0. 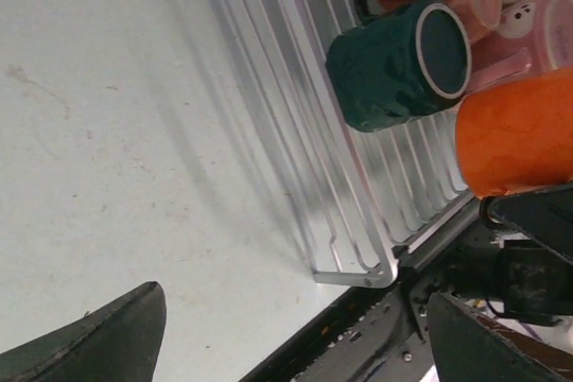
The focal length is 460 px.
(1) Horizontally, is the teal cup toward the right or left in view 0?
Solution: Right.
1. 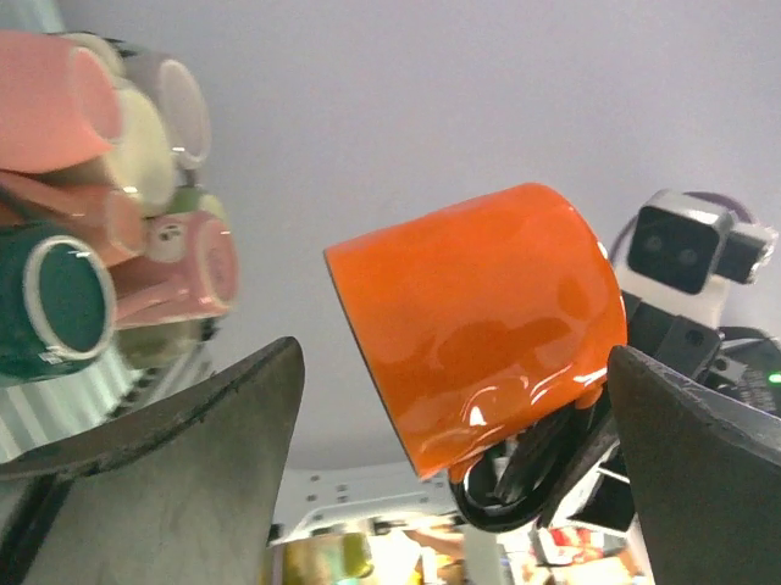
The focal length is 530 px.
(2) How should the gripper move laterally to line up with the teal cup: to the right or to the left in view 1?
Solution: Left.
